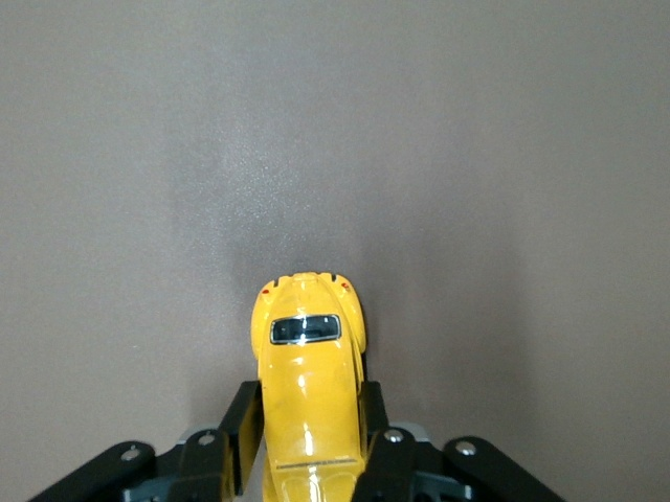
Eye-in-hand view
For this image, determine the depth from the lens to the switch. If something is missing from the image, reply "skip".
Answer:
skip
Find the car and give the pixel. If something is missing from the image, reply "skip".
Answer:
column 307, row 344
